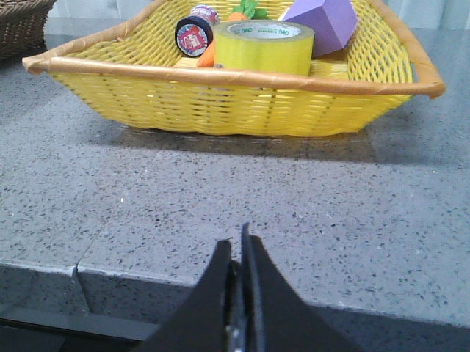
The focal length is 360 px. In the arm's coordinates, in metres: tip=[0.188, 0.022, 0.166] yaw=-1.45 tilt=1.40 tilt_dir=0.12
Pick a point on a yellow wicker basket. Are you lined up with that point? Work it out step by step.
Yellow wicker basket: at (235, 103)
Going straight down, the gripper lands: below the picture
Error right in the picture ≈ -0.002 m
Error up in the picture ≈ 0.168 m
Picture right, in the arm's axes = (cos(yaw), sin(yaw)) = (cos(-1.45), sin(-1.45)) = (0.121, -0.993)
Picture up, in the arm's axes = (-sin(yaw), cos(yaw)) = (0.993, 0.121)
Move = error right × picture right + error up × picture up = -0.002 × (0.121, -0.993) + 0.168 × (0.993, 0.121) = (0.167, 0.022) m
Target = tip + move = (0.188, 0.022) + (0.167, 0.022) = (0.355, 0.044) m
Distance to move = √(0.167² + 0.022²) = 0.168 m
Lined up (within 0.02 m)? 0.168 ≥ 0.02, so no
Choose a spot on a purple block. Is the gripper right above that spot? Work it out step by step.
Purple block: at (327, 20)
Going straight down, the gripper lands: below the picture
Error right in the picture ≈ 0.104 m
Error up in the picture ≈ 0.352 m
Picture right, in the arm's axes = (cos(yaw), sin(yaw)) = (cos(-1.45), sin(-1.45)) = (0.121, -0.993)
Picture up, in the arm's axes = (-sin(yaw), cos(yaw)) = (0.993, 0.121)
Move = error right × picture right + error up × picture up = 0.104 × (0.121, -0.993) + 0.352 × (0.993, 0.121) = (0.362, -0.061) m
Target = tip + move = (0.188, 0.022) + (0.362, -0.061) = (0.550, -0.039) m
Distance to move = √(0.362² + (-0.061)²) = 0.367 m
Lined up (within 0.02 m)? 0.367 ≥ 0.02, so no
